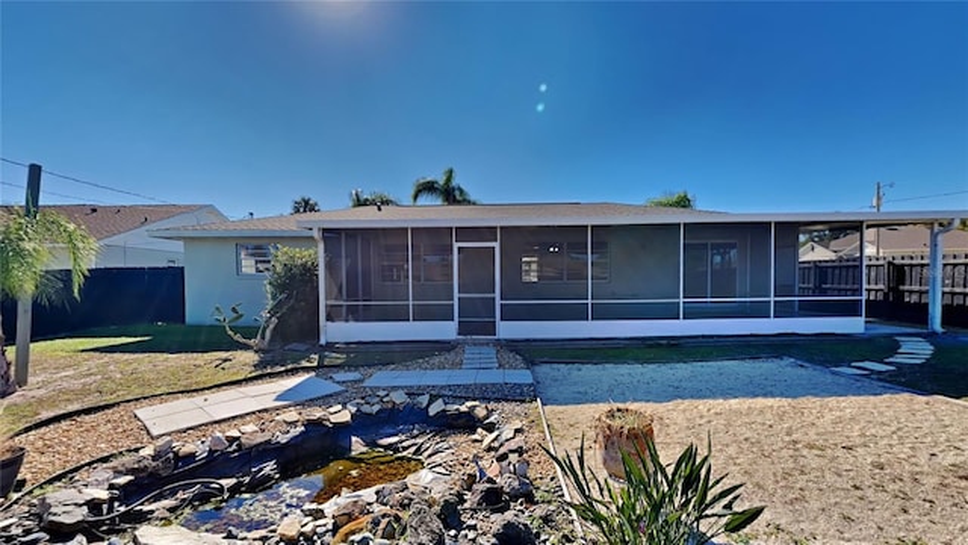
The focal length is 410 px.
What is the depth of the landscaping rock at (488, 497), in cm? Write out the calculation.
Edges: (467, 499), (503, 499)
Actual size ≈ 27.1 cm
Size in the image = 503 - 467 = 36 px
Depth = focal length * actual size / size in the image = 410 * 27.1 / 36 = 308.6 cm
